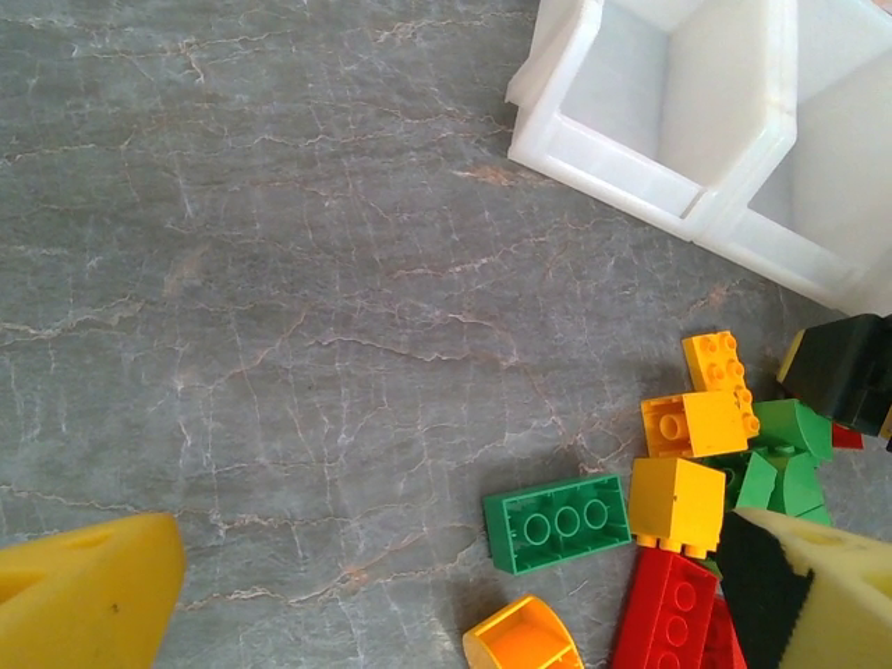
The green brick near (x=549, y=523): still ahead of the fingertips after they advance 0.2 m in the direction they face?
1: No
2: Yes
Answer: 1
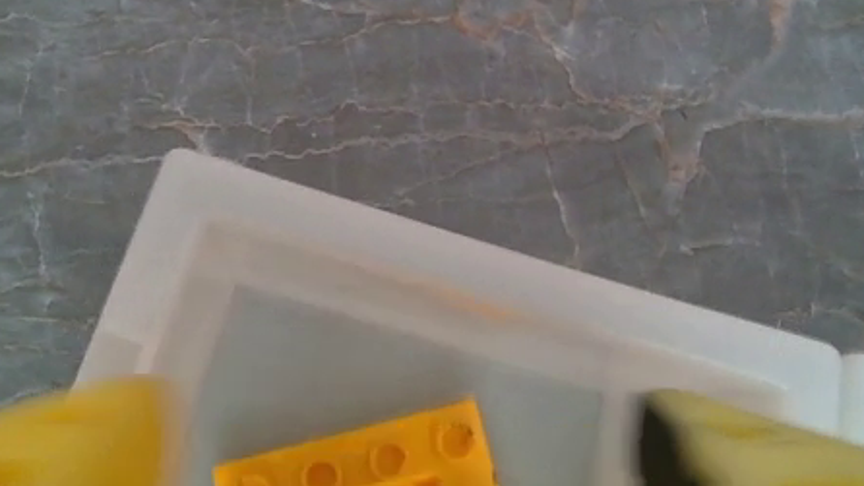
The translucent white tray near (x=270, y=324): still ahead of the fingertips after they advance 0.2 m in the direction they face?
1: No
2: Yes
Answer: 1
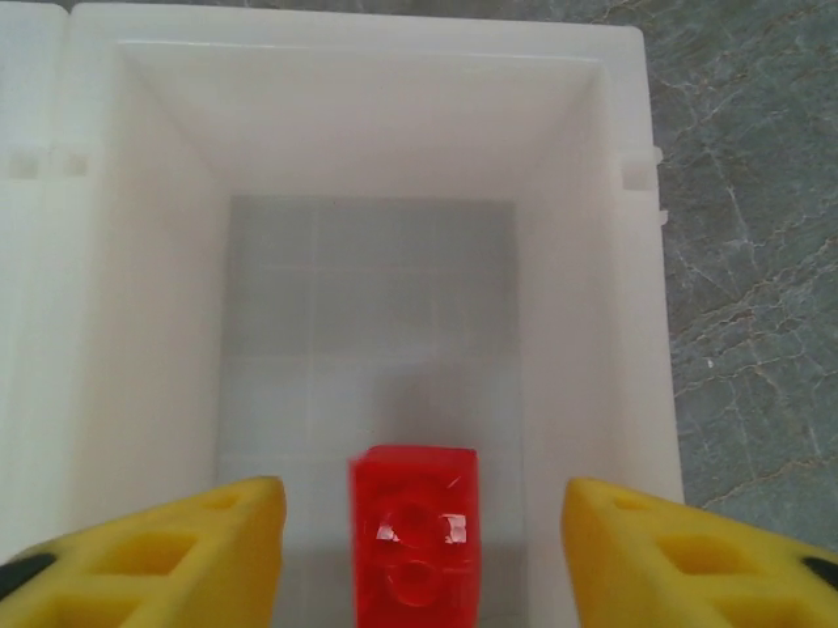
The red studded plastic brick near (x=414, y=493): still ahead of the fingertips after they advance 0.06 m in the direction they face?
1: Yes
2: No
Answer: 2
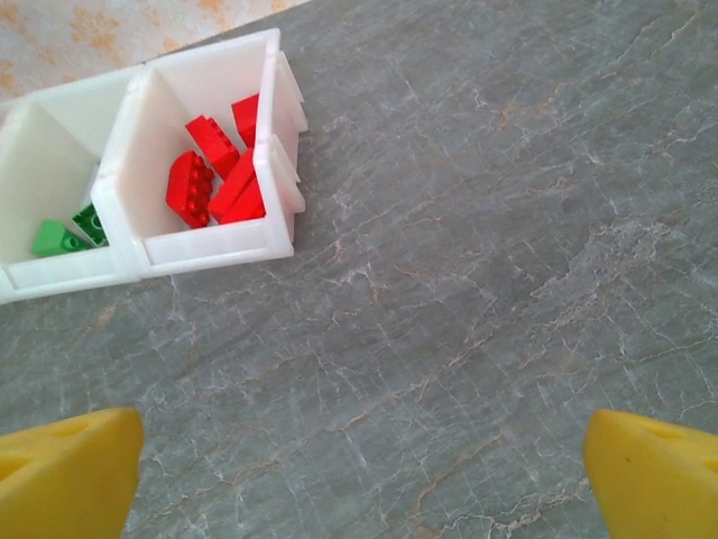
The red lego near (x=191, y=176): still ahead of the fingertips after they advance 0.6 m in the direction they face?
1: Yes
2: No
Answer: 2
